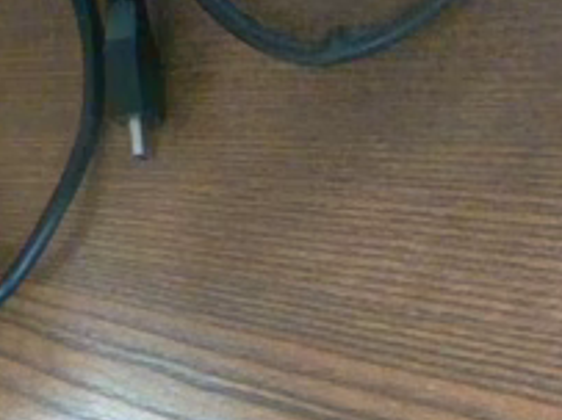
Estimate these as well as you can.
The picture puts the surface at (184, 48) at a depth of 24.0 centimeters.
The estimated depth of the plug near (131, 87) from the camera is 23.8 centimeters.
The surface at (272, 92) is at a depth of 22.5 centimeters.
The picture puts the surface at (214, 17) at a depth of 23.5 centimeters.
The distance separating the plug near (131, 87) and the surface at (184, 48) is roughly 1.7 centimeters.
